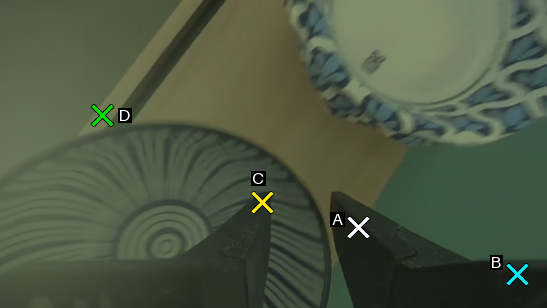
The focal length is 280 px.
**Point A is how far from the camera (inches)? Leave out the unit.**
3.1

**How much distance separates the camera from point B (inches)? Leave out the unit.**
1.4

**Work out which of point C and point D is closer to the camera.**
point C

